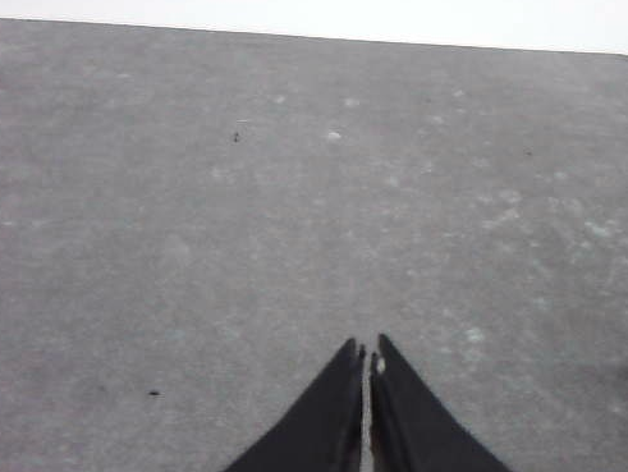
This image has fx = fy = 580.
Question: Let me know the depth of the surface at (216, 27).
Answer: ~69.3cm

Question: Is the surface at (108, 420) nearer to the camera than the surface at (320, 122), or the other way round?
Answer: The surface at (108, 420)

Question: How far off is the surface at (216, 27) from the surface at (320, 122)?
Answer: ~27.1cm

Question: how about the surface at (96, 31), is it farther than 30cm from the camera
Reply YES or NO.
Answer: YES

